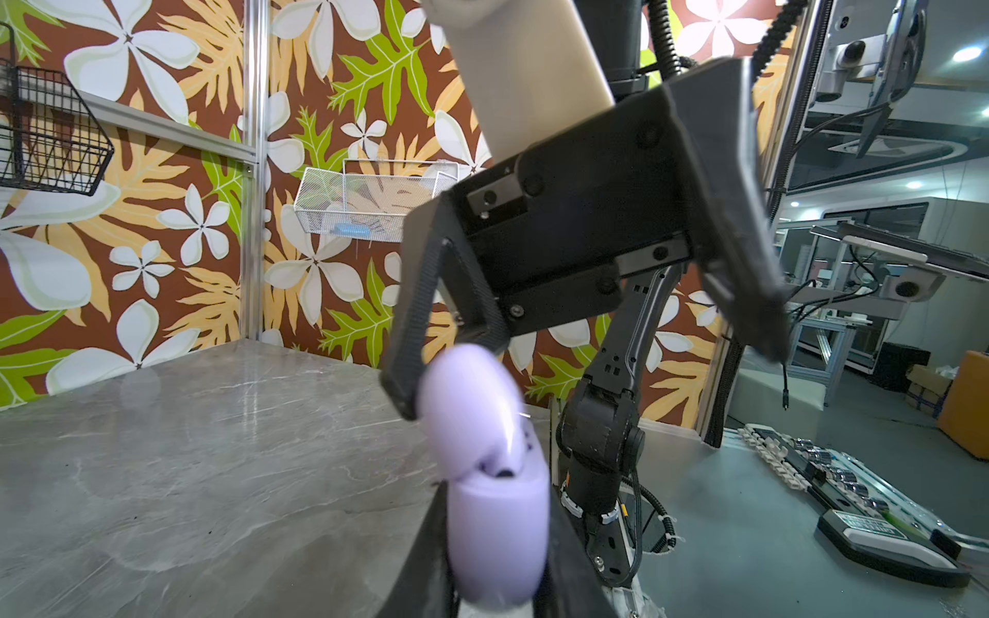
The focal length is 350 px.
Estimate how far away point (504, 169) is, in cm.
13.5
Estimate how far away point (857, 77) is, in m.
0.53
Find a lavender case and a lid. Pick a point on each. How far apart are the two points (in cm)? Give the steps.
Lavender case: at (498, 547), depth ≈ 6.1 cm
Lid: at (464, 408), depth ≈ 7.0 cm
Gap in the image plane ≈ 2.1 cm
Depth gap = 7.0 - 6.1 = 0.9 cm
Straight-line distance = √(gap in the image plane² + depth gap²) = √(2.1² + 0.9²) = 2.3 cm
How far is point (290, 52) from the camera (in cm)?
74.6
